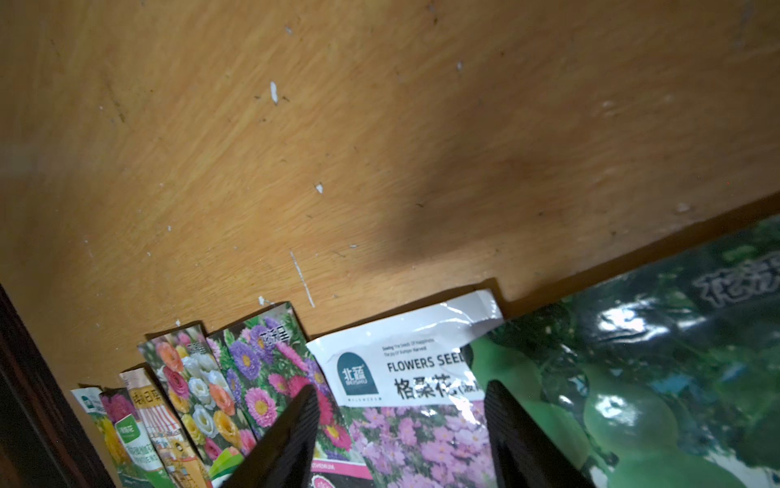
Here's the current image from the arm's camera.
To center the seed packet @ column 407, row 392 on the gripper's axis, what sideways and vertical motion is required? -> It's 6 mm to the right and 35 mm down.
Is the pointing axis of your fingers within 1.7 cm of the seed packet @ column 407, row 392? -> No
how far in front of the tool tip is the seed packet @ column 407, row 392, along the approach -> 27 mm from the fingertips.
